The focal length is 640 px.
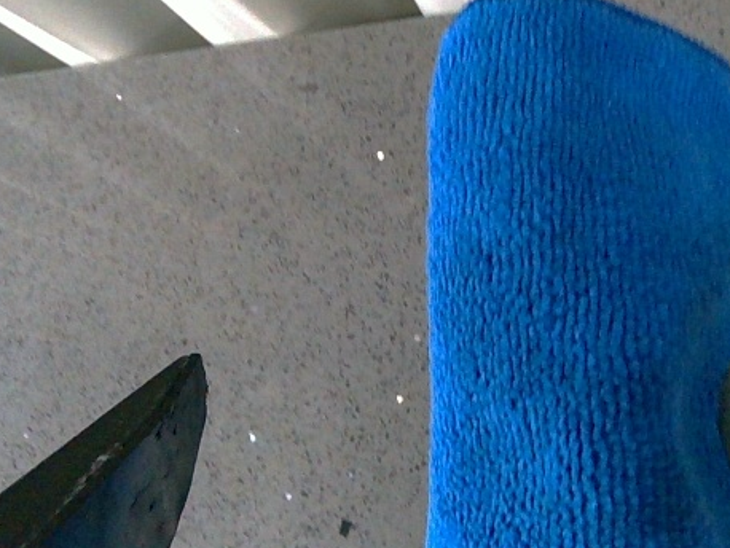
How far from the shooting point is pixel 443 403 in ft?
0.373

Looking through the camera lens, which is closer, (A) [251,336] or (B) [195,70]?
(A) [251,336]

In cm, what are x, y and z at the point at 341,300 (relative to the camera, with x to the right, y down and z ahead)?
(-1.2, 1.3, 33.2)

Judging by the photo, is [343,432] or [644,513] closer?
[644,513]

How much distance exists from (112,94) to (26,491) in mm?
454

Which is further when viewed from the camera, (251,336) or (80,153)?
(80,153)

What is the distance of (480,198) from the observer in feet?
0.381

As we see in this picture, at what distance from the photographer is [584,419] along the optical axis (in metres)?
0.097

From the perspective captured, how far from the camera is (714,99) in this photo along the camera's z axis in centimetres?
13.0

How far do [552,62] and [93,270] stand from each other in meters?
0.375

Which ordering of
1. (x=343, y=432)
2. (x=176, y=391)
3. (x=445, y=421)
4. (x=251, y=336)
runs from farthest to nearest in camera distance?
(x=251, y=336) > (x=343, y=432) > (x=445, y=421) > (x=176, y=391)

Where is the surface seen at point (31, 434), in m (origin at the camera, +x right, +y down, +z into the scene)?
(-0.207, 0.099, 0.408)

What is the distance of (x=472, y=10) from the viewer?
130mm

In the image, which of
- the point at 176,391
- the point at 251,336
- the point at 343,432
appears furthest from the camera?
the point at 251,336

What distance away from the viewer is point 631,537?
0.298ft

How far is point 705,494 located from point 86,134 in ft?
1.556

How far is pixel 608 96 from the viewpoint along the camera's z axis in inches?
4.67

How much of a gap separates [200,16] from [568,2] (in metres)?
0.340

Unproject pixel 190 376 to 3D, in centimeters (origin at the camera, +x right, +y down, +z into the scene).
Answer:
(-2.6, 1.5, 9.6)

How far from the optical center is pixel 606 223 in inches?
4.25

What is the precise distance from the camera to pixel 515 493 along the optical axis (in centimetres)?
9.9

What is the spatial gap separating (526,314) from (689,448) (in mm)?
32

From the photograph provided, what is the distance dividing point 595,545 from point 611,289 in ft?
0.129
